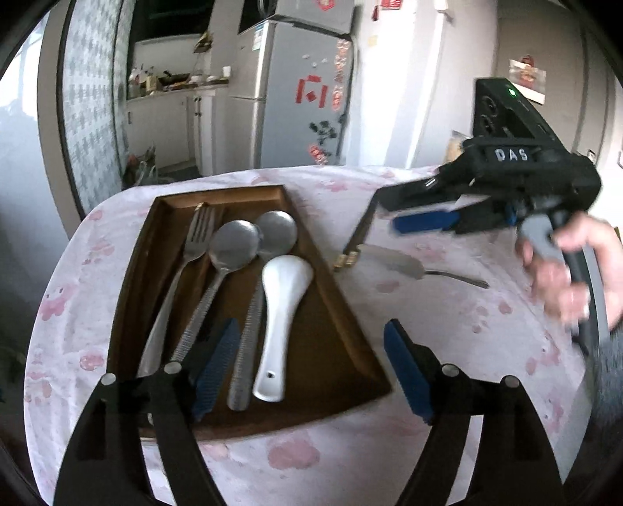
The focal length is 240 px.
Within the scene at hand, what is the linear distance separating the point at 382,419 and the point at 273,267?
145 mm

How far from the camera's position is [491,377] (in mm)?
154

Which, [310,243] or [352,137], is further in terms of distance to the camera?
[352,137]

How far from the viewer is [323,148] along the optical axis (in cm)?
95.8

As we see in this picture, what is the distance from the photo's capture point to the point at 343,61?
0.709 m

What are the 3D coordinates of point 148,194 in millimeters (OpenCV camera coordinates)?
(-258, -102, 311)

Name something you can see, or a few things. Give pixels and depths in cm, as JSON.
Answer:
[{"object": "brown wooden tray", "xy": [351, 331], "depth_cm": 16.3}, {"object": "glossy white ceramic spoon", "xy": [286, 311], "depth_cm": 17.0}]

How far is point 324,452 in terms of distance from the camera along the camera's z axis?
0.370 ft

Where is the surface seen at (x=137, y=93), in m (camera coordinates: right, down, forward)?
(-1.388, -1.326, 1.196)

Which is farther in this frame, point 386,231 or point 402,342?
point 386,231

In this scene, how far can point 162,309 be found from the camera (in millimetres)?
155

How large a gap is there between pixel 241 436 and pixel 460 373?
0.352 feet

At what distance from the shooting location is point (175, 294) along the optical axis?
0.573ft

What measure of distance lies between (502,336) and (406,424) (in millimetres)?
161

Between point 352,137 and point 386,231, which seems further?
point 352,137

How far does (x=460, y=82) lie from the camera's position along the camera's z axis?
0.764 meters

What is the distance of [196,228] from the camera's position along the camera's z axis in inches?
9.24

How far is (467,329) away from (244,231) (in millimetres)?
245
